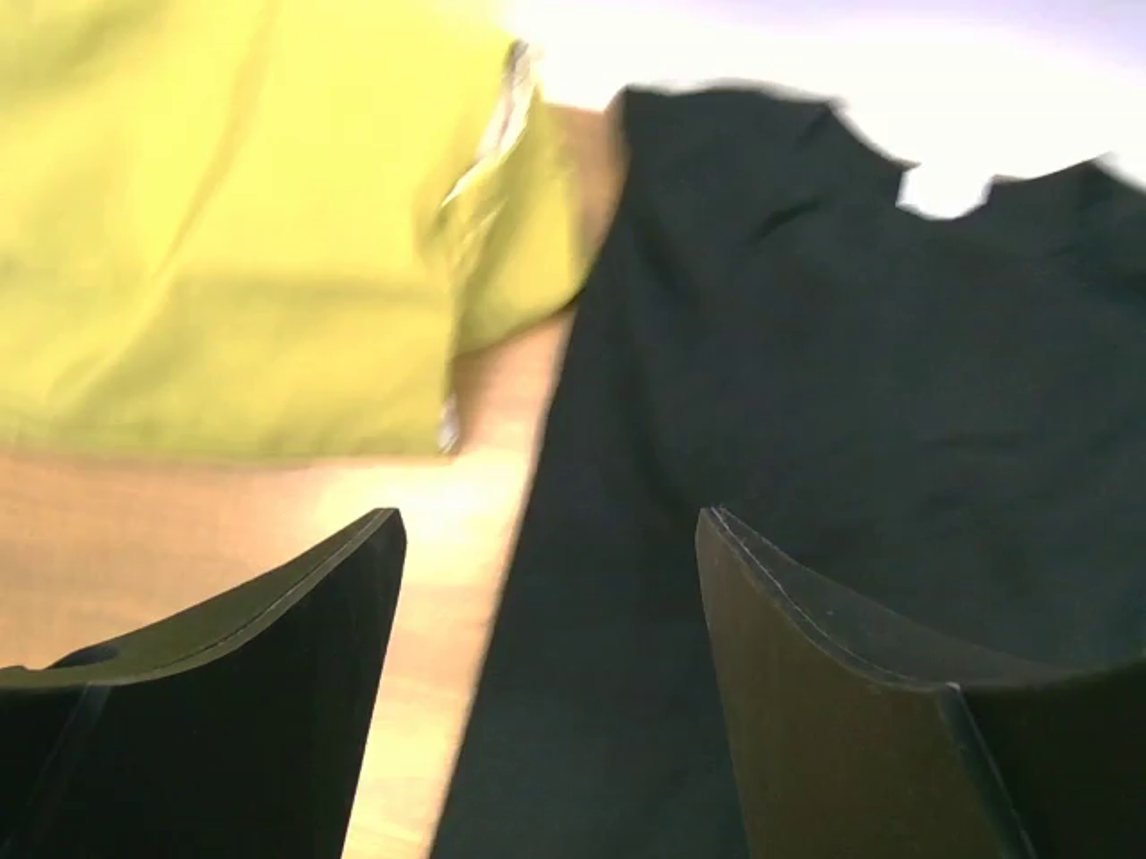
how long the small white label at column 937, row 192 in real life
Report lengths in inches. 1.4
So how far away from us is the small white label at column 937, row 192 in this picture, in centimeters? 30.0
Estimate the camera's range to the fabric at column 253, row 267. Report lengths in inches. 9.7
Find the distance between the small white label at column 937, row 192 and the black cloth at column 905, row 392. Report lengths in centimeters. 9.0
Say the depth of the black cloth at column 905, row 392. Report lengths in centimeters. 29.0
